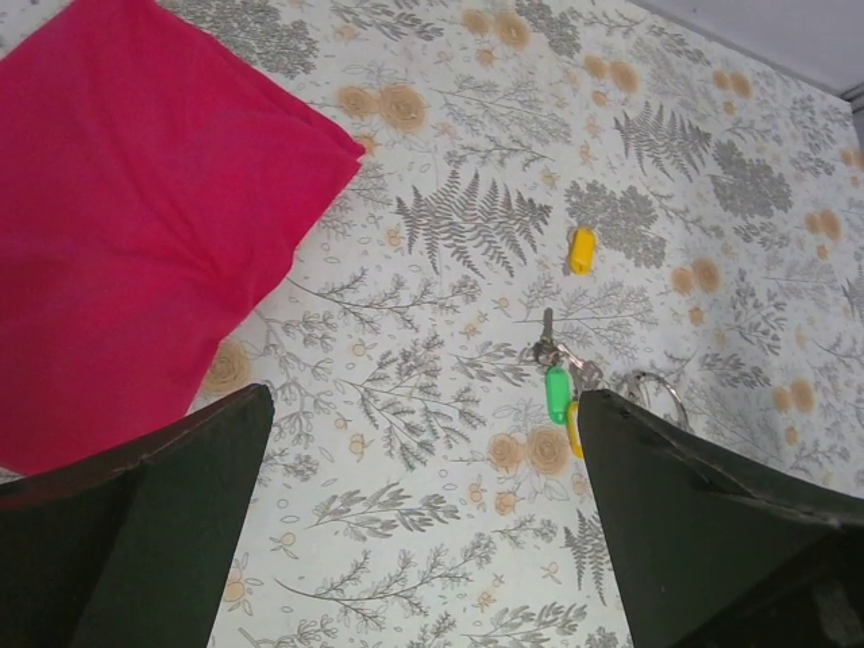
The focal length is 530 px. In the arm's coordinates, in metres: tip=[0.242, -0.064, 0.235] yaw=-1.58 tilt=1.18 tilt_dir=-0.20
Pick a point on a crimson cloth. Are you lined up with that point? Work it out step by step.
Crimson cloth: pixel (166, 178)
Where the gripper would land if it went straight down: (286, 441)
Offset right in the picture ≈ -0.091 m
Offset up in the picture ≈ 0.161 m
Picture right, in the arm's axes = (cos(yaw), sin(yaw)) = (cos(-1.58), sin(-1.58)) = (-0.009, -1.000)
Picture up, in the arm's axes = (-sin(yaw), cos(yaw)) = (1.000, -0.009)
Move = offset right × picture right + offset up × picture up = -0.091 × (-0.009, -1.000) + 0.161 × (1.000, -0.009) = (0.162, 0.090) m
New position = tip + move = (0.242, -0.064) + (0.162, 0.090) = (0.404, 0.026) m
Length of the move = √(0.162² + 0.090²) = 0.185 m
Lined up (within 0.02 m)? 0.185 ≥ 0.02, so no
